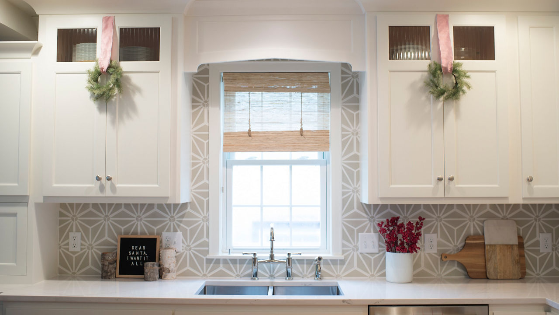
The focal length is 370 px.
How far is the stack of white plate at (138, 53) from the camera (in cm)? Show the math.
Opposite edges: (120, 54), (152, 54)
Real size ~ 18.9 cm
Apparent size = 152 - 120 = 32 px
Depth = focal length * real size / apparent size = 370 * 18.9 / 32 = 218.5 cm
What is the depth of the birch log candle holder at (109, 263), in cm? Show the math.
Opposite edges: (109, 251), (108, 279)
Real size ~ 17.0 cm
Apparent size = sqrt((109 - 108)**2 + (279 - 251)**2) = 28 px
Depth = focal length * real size / apparent size = 370 * 17.0 / 28 = 224.6 cm
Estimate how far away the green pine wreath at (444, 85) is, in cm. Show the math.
Opposite edges: (424, 83), (471, 84)
Real size ~ 25.9 cm
Apparent size = sqrt((471 - 424)**2 + (84 - 83)**2) = 47 px
Depth = focal length * real size / apparent size = 370 * 25.9 / 47 = 203.9 cm
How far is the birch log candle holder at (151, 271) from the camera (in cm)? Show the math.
Opposite edges: (151, 261), (151, 281)
Real size ~ 11.6 cm
Apparent size = 281 - 261 = 20 px
Depth = focal length * real size / apparent size = 370 * 11.6 / 20 = 214.6 cm
